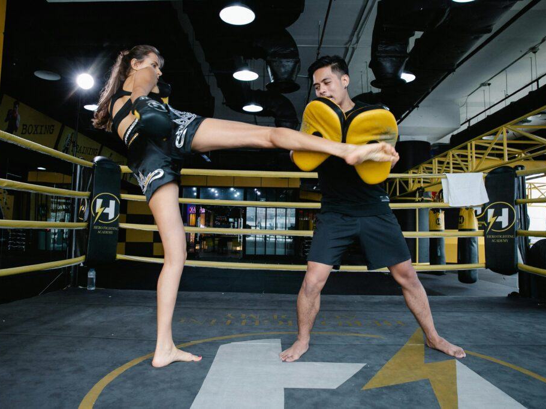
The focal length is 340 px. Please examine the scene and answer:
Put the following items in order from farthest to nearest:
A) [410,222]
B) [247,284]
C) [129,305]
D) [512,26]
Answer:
1. [410,222]
2. [512,26]
3. [247,284]
4. [129,305]

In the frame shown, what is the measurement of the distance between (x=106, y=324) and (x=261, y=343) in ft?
2.50

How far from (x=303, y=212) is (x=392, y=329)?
11.1 meters

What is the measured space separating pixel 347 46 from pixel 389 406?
19.5 feet

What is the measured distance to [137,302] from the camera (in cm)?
208

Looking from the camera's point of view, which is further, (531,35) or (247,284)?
(531,35)

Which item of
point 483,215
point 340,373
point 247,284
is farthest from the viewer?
point 247,284

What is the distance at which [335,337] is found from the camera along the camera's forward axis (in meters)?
1.47

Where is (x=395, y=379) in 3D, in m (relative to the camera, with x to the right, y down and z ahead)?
(0.38, 0.54, 1.06)

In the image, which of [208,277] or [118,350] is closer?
[118,350]

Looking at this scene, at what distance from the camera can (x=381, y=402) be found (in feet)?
3.02

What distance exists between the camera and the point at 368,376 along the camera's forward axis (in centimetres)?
107

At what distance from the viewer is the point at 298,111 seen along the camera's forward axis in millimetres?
8874

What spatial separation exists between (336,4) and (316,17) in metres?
0.37

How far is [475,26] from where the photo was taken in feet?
12.6

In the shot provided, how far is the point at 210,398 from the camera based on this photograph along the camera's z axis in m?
0.91

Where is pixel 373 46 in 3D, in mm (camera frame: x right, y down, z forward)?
(1300, -2046, 4423)

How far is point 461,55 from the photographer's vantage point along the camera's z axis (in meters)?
4.40

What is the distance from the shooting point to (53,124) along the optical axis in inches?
241

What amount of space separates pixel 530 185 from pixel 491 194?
11.2 metres

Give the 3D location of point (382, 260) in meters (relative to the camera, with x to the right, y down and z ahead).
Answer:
(0.42, 0.22, 1.32)

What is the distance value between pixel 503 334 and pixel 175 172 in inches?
62.7

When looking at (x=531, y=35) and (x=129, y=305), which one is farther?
(x=531, y=35)
